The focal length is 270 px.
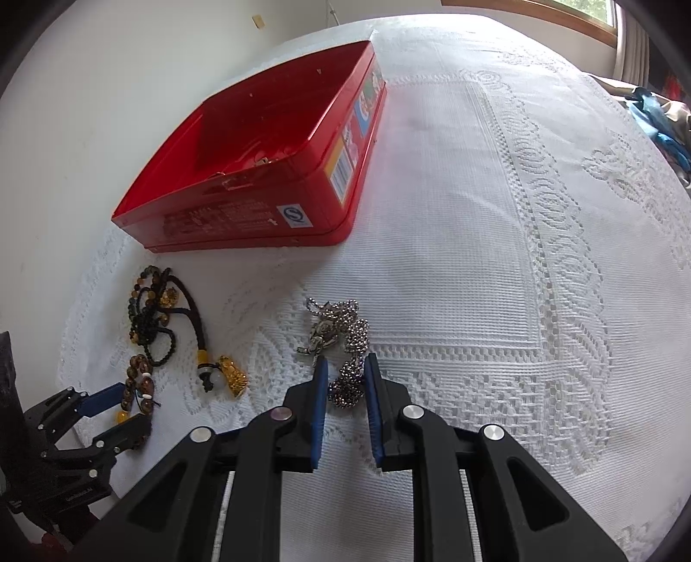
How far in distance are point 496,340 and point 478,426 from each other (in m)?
0.041

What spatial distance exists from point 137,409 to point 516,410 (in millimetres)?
267

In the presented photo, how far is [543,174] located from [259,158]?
25.9 cm

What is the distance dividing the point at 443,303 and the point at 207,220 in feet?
0.511

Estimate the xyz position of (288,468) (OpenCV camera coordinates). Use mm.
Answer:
(-17, 51, 65)

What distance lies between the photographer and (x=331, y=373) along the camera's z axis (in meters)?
0.127

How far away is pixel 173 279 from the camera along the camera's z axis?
198mm

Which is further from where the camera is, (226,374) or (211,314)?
(211,314)

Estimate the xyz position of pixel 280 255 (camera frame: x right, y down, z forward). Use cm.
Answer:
(-4.2, -2.6, 17.1)

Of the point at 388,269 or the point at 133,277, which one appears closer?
the point at 388,269

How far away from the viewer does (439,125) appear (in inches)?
7.12

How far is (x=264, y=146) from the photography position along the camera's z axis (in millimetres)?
250

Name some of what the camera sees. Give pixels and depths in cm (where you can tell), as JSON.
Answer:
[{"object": "open red tin", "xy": [277, 143], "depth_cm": 24.5}, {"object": "bunched silver chain", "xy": [341, 329]}, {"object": "bracelet", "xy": [141, 381]}]

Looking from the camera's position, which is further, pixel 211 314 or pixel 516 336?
pixel 211 314

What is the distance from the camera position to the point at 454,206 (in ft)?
0.474

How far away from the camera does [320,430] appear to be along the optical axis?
0.251ft

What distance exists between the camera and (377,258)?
0.481 feet

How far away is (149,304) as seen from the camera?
193 millimetres
